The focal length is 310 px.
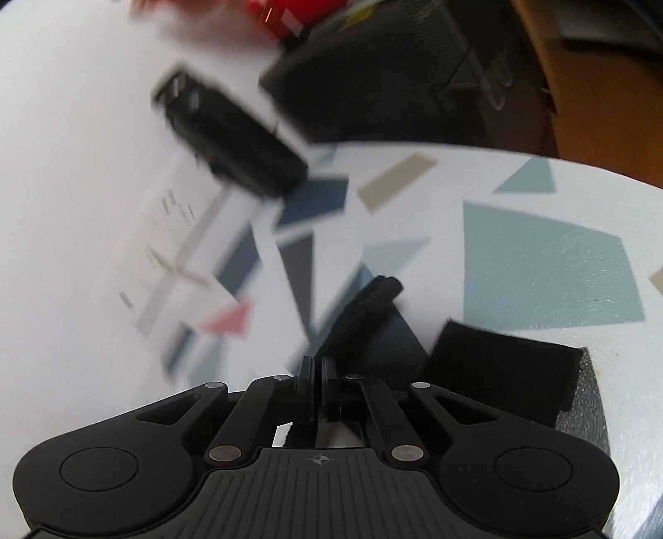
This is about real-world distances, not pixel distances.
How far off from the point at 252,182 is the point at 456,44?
1.083 feet

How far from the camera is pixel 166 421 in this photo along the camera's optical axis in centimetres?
6.8

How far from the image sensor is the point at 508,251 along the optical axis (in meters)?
0.183

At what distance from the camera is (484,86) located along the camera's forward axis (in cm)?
25.8

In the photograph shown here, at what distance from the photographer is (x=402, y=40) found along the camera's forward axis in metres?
0.200

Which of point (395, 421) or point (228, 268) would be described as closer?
point (395, 421)

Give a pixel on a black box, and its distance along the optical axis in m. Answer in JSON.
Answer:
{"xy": [387, 79], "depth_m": 0.259}

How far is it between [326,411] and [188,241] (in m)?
0.439

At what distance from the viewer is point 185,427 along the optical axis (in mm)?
62

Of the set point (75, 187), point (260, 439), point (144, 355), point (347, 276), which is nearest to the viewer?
point (260, 439)

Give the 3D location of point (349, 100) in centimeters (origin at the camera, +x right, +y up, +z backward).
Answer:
(4.3, 22.2, -32.6)

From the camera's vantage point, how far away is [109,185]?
1.231ft

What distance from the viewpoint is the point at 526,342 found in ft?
0.476

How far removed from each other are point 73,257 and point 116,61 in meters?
0.317

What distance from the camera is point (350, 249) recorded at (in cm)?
29.6

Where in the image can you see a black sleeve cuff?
(365,314)

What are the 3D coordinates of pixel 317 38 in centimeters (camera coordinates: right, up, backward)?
(0.3, 28.9, -27.9)

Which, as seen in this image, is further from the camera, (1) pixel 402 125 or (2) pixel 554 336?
(1) pixel 402 125

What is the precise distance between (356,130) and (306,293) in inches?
9.22
